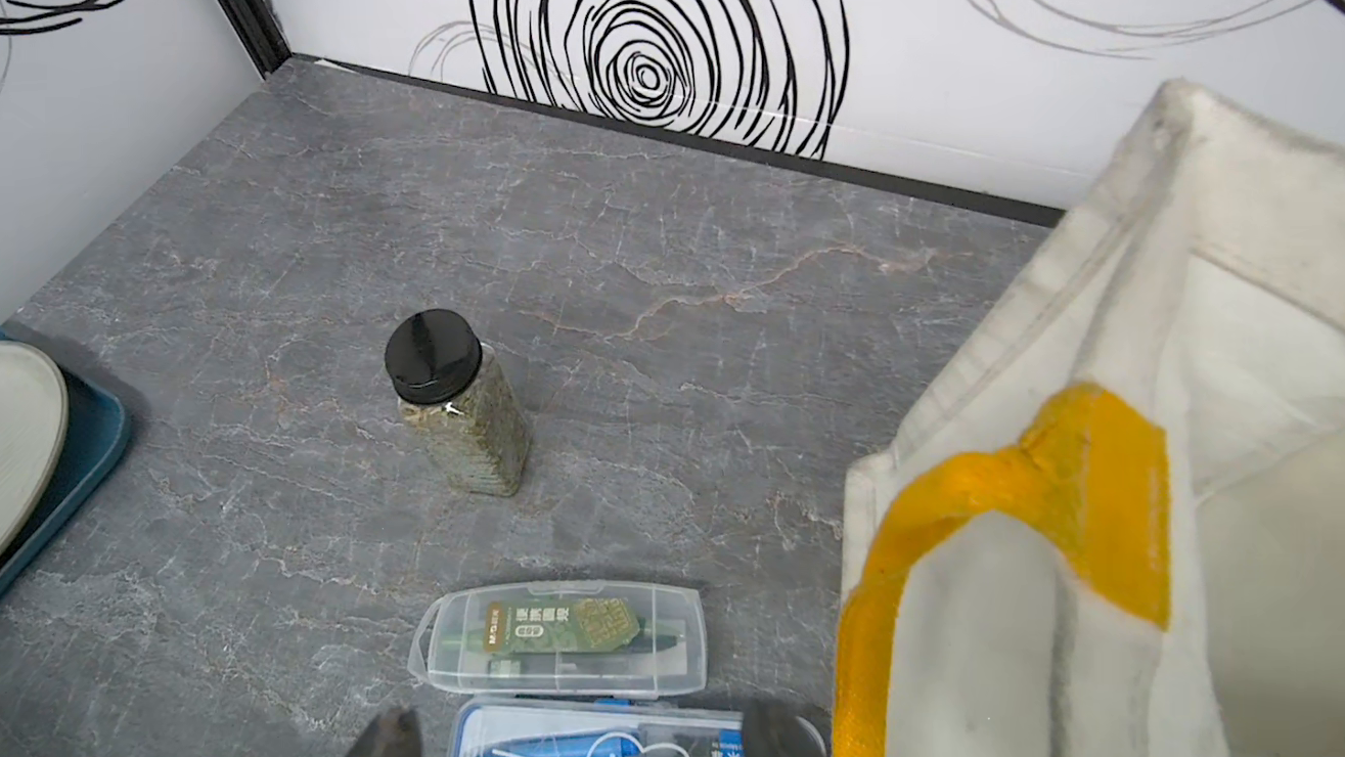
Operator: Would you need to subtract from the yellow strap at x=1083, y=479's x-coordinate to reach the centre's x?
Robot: yes
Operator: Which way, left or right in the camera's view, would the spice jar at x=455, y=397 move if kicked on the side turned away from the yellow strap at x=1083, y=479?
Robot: right
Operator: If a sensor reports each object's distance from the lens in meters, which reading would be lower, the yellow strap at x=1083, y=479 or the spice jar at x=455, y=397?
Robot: the yellow strap
